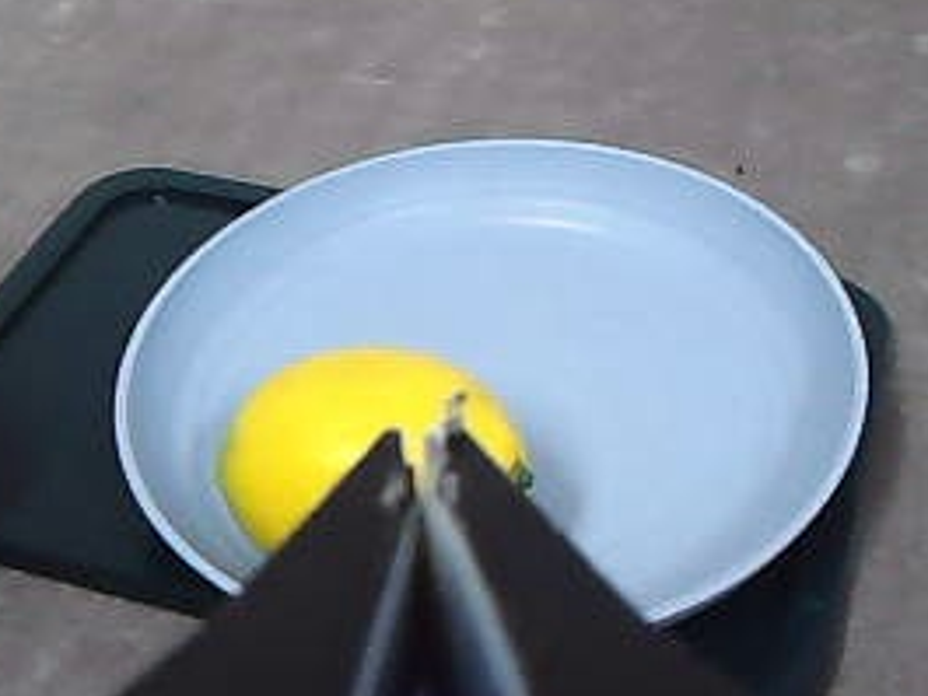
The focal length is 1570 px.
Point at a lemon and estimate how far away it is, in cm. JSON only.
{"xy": [313, 417], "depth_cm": 37.1}
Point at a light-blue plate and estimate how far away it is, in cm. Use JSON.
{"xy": [656, 327], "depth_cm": 45.3}
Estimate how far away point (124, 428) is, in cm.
40.9
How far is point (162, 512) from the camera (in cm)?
38.9
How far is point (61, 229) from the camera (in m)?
0.522
